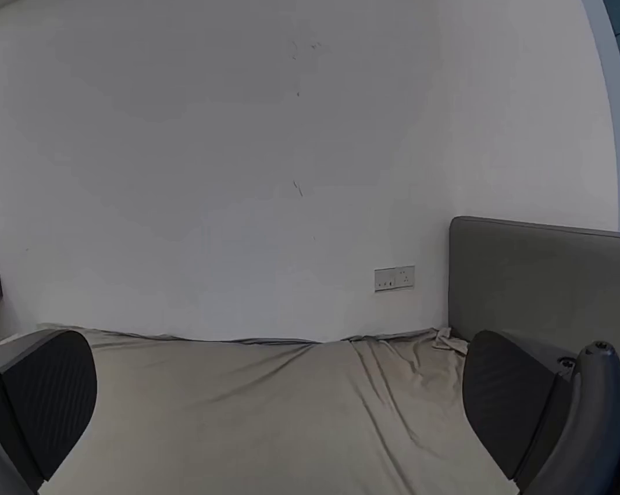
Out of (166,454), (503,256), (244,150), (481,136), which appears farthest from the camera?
(244,150)

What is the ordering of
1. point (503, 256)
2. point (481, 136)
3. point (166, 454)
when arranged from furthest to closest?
point (481, 136) > point (503, 256) > point (166, 454)

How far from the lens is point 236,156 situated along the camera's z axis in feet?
4.171

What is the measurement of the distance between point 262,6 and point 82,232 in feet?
4.335

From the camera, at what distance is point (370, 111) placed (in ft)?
4.205

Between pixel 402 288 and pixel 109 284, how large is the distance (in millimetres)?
1298

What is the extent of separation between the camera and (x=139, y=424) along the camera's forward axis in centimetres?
78.1

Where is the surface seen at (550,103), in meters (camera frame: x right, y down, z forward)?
(0.682, -0.355, 0.705)

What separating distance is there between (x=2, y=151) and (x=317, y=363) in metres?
1.846

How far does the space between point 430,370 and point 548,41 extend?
1094mm

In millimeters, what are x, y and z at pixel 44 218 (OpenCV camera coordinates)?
(-1263, -77, 1245)

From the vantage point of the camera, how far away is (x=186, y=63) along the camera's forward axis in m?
1.188

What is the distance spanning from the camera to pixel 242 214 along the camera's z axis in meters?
1.310

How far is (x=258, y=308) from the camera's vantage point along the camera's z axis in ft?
4.518

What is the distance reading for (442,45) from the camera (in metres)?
1.220

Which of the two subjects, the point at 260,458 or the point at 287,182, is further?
the point at 287,182

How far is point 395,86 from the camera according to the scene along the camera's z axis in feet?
4.174

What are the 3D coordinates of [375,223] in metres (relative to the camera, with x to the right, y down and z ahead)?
(0.271, -0.092, 1.357)

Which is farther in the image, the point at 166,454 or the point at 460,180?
the point at 460,180

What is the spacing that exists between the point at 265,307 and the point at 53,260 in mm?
1045

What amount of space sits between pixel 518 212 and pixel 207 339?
51.19 inches

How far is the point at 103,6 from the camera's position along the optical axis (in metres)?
1.092

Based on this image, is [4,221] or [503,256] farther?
[4,221]
